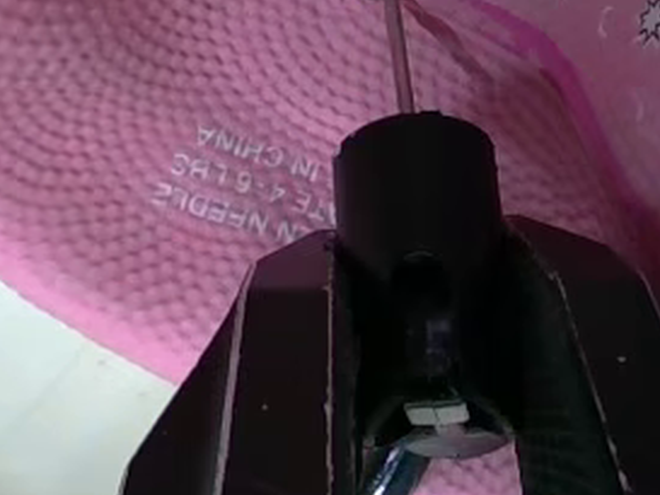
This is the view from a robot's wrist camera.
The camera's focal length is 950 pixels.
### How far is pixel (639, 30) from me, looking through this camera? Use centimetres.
10 cm

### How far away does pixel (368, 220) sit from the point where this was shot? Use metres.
0.09 m

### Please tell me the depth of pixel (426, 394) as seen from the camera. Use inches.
3 in

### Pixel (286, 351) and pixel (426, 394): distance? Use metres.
0.02 m

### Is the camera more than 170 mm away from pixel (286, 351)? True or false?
false

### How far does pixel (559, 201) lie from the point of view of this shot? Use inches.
4 in

